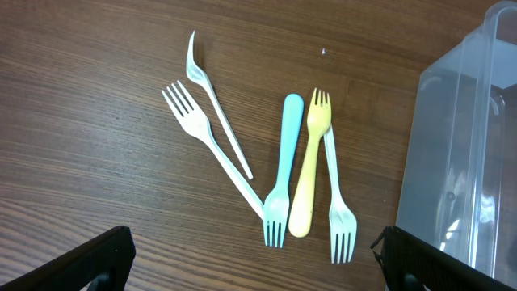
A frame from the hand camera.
**Suppose the white fork at x=343, y=222 stays put and the gripper edges left from the camera's view. Does the gap between them shrink?**
no

**Measuring distance in pixels from the image's bottom edge, which of the white fork at x=343, y=222 or the yellow fork at x=318, y=116 is closer?**
the white fork

**If the photo were flipped upside down, which of the yellow fork at x=318, y=116 or the white fork at x=343, y=222 would end up nearer the top edge?**
the white fork

**Taking max over x of the image's centre point and the white fork at x=343, y=222, which would be picked, the centre or the object?**
the object

